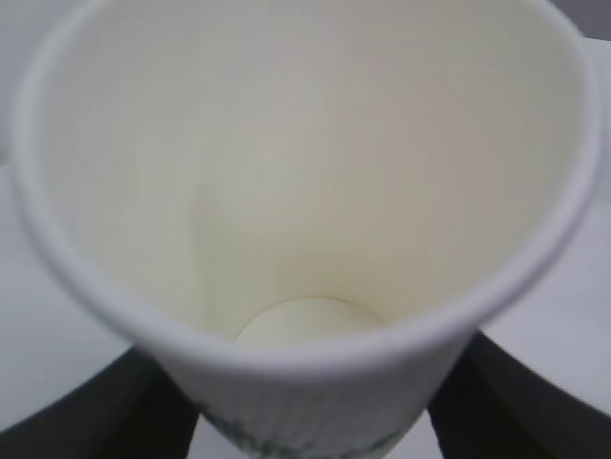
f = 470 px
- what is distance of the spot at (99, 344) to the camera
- approx. 29.4 cm
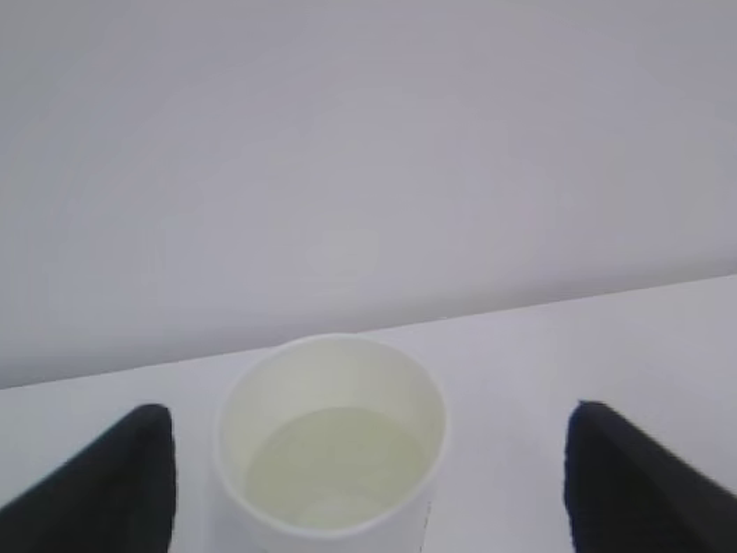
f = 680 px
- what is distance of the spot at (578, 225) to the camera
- approx. 45.3 cm
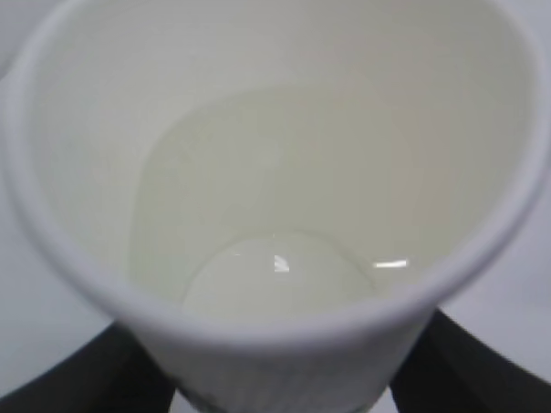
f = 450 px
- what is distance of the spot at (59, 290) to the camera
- approx. 29.7 cm
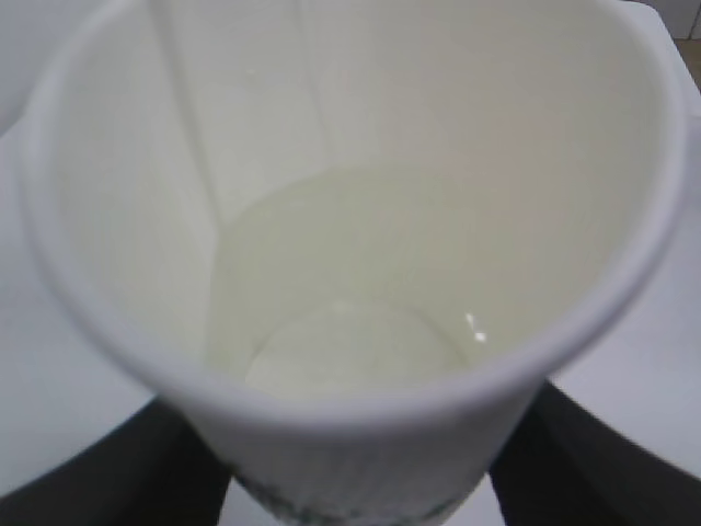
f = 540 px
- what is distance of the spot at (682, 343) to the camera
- approx. 28.4 cm
